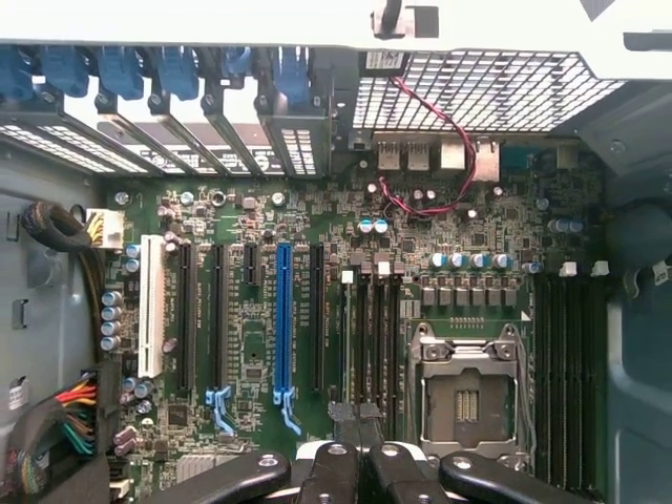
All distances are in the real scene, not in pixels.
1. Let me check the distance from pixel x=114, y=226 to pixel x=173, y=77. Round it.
About 14 centimetres.
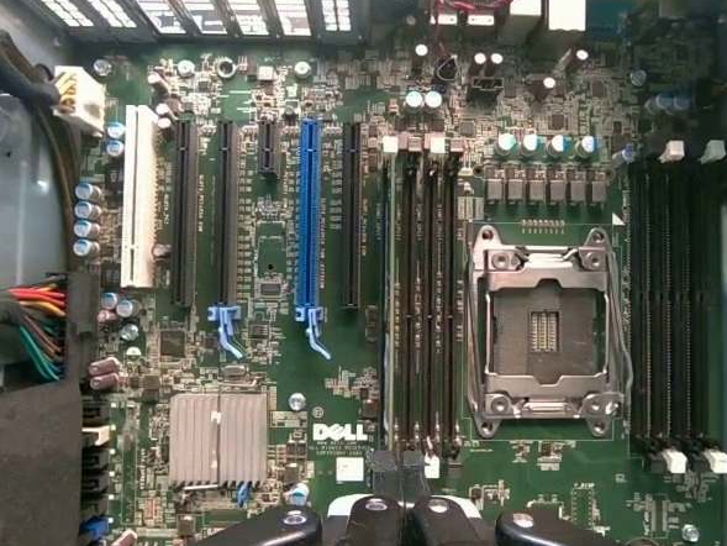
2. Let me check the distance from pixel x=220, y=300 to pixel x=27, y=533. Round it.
About 11 centimetres.
